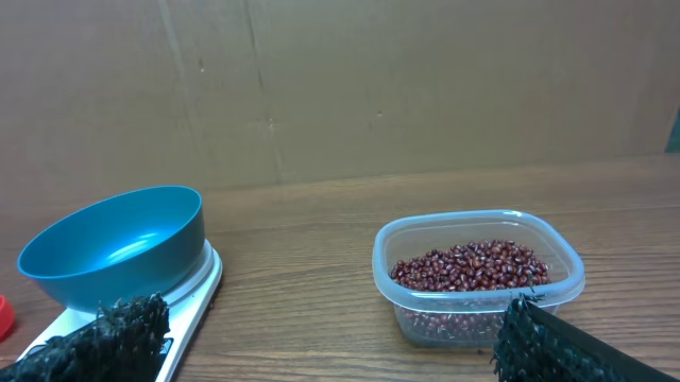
Along the gripper's pointing direction, the white scale near (187, 298) lies ahead of the fingertips by 201 mm.
In the pointing direction, the distance still to close between the jaws and the blue bowl near (98, 250) is 258 mm.
To bring the tool in line with the white scale near (187, 298), nudge it left.
Compared with the fingertips, the blue bowl near (98, 250) sits off to the side by 279 mm left.
